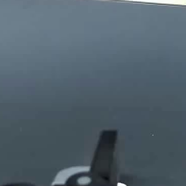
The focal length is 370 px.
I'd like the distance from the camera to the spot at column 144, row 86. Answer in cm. 60.3 centimeters
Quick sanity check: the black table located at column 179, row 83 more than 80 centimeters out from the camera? no
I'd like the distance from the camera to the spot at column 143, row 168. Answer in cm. 63.9 centimeters
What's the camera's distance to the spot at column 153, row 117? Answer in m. 0.612 meters
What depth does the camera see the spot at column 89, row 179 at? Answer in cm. 11.7 centimeters
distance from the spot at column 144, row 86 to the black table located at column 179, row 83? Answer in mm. 56 millimeters
